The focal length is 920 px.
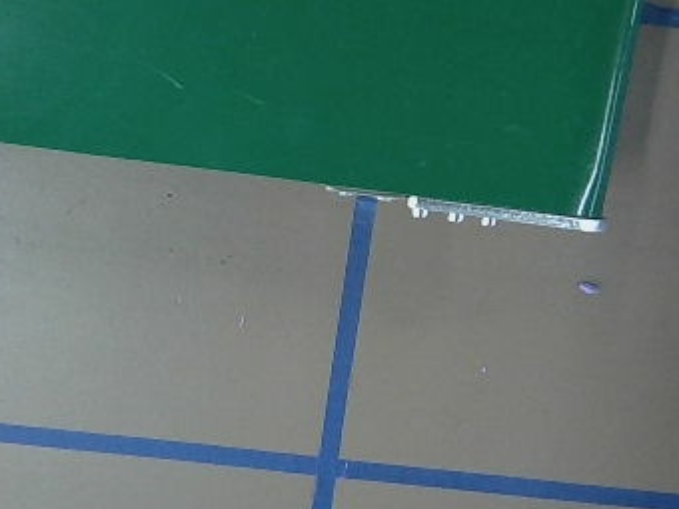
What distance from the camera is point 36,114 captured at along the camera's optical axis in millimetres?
353

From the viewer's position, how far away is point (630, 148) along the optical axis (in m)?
0.438

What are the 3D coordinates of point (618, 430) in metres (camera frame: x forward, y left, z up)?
(0.474, -0.140, -0.088)

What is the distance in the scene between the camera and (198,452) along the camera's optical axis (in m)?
0.466

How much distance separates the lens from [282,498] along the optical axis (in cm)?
47.5

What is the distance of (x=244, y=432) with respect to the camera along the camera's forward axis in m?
0.464

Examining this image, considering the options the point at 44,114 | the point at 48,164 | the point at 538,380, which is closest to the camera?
the point at 44,114

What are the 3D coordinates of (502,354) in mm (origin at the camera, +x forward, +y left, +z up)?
(460, -80, -49)

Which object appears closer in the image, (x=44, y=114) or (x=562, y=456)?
(x=44, y=114)

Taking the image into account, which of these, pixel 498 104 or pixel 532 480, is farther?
pixel 532 480

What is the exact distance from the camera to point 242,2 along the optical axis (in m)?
0.348

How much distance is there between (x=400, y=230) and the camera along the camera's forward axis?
0.442m

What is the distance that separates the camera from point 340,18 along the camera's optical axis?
351 mm

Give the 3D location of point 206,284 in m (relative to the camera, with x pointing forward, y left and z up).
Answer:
(0.444, 0.064, -0.014)

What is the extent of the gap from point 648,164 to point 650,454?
0.489 feet

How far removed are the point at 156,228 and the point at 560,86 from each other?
7.71 inches

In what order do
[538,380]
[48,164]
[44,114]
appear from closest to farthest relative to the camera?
[44,114] → [48,164] → [538,380]

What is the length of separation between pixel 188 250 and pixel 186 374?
6.3 cm

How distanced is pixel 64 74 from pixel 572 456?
308 millimetres

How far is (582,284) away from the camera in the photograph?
1.488ft

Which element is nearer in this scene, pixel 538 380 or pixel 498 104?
pixel 498 104

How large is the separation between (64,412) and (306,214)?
0.156m

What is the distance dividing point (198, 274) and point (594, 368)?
0.658ft
